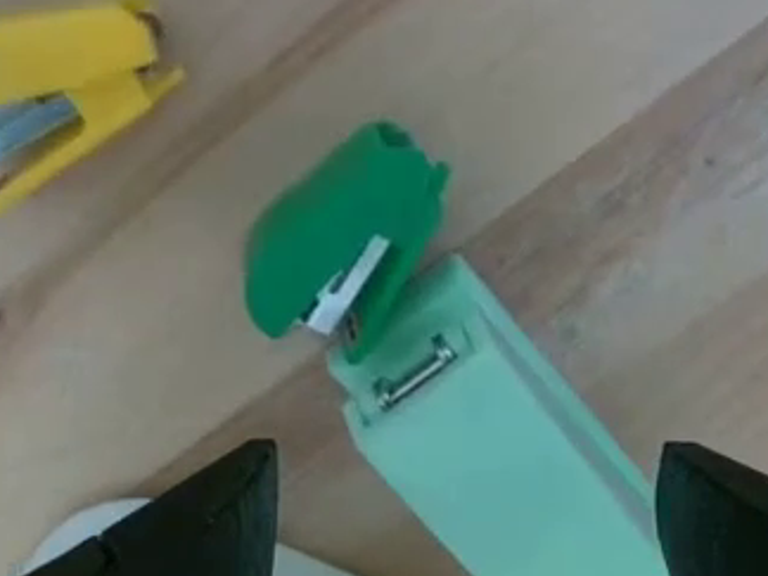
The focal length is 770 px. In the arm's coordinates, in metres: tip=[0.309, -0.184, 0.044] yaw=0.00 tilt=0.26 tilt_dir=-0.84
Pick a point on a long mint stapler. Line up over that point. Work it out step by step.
Long mint stapler: pixel (541, 498)
Spot straight below the gripper: (441, 406)
Gap right in the image ~ 0.016 m
Gap up in the image ~ -0.016 m
Image right, in the arm's axes = (cos(yaw), sin(yaw)) = (cos(0.00), sin(0.00)) = (1.000, 0.000)
Image up, in the arm's axes = (-sin(yaw), cos(yaw)) = (0.000, 1.000)
Move = gap right * image right + gap up * image up = 0.016 * (1.000, 0.000) + (-0.016) * (0.000, 1.000) = (0.016, -0.016) m
Target = tip + move = (0.309, -0.184) + (0.016, -0.016) = (0.325, -0.200) m
Length of the move = sqrt(0.016**2 + (-0.016)**2) = 0.023 m
Lined up before the move (within 0.02 m)? 0.023 >= 0.02, so no
